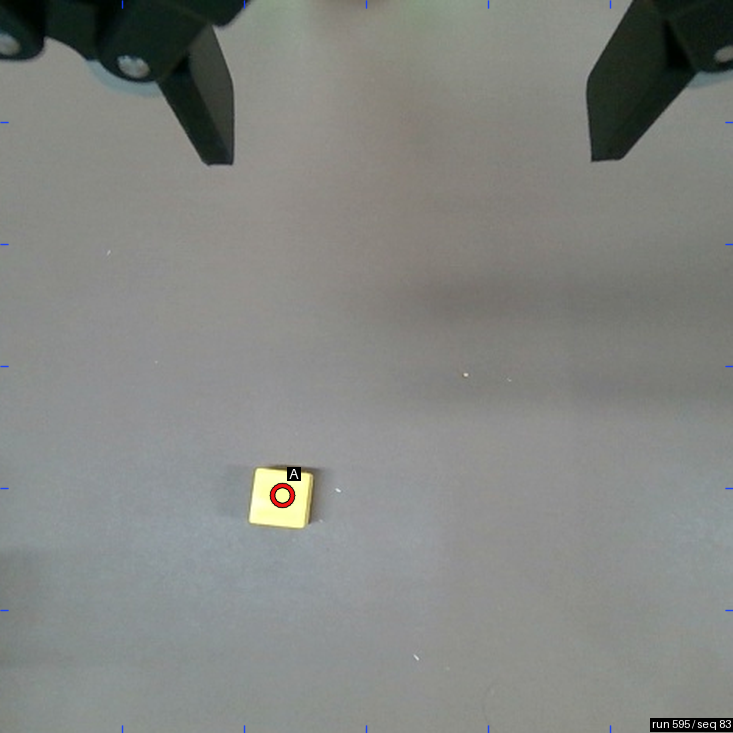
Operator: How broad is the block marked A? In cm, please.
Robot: 5.5 cm
